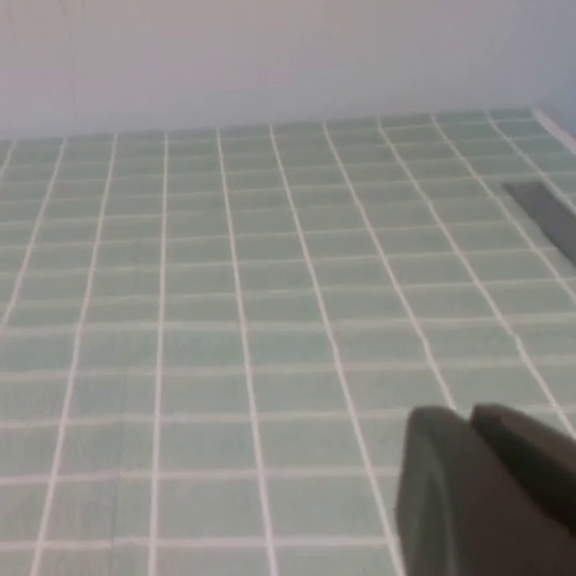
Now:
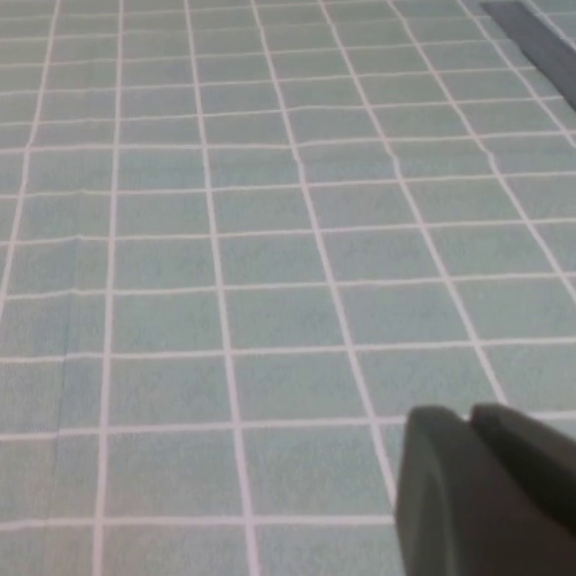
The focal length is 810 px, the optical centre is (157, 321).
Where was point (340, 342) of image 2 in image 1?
[381, 532]
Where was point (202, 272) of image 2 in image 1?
[243, 454]
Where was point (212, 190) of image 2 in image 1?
[251, 371]
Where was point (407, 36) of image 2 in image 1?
[433, 217]
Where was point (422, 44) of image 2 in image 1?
[447, 225]
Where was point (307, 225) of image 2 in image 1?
[343, 406]
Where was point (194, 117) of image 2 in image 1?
[234, 295]
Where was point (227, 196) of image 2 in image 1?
[265, 376]
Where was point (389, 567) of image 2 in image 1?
out of view
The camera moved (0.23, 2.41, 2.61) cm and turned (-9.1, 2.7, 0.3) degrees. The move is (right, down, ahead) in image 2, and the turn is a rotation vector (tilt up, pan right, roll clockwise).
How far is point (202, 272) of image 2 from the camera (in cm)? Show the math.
Match in image 1: (243, 454)
Lens distortion: small
Corrected for the turn = (243, 454) rotated by (9.1, -2.7, -0.3) degrees = (204, 324)
Shift in y = 324 − 272 = 52 px
Pixels from centre = 324 − 321 = 3 px
Depth = (focal length × move down − pixels from centre × move ahead) / shift = (810 × 2.41 − 3 × 2.61) / 52 = (1952.1 − 7.83) / 52 = 1944.27 / 52 = 37.4 cm
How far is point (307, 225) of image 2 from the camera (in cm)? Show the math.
Match in image 1: (343, 406)
Lens distortion: small
Corrected for the turn = (343, 406) rotated by (9.1, -2.7, -0.3) degrees = (303, 276)
Shift in y = 276 − 225 = 51 px
Pixels from centre = 276 − 321 = -45 px
Depth = (focal length × move down − pixels from centre × move ahead) / shift = (810 × 2.41 − (-45) × 2.61) / 51 = (1952.1 − (-117.45)) / 51 = 2069.55 / 51 = 40.6 cm
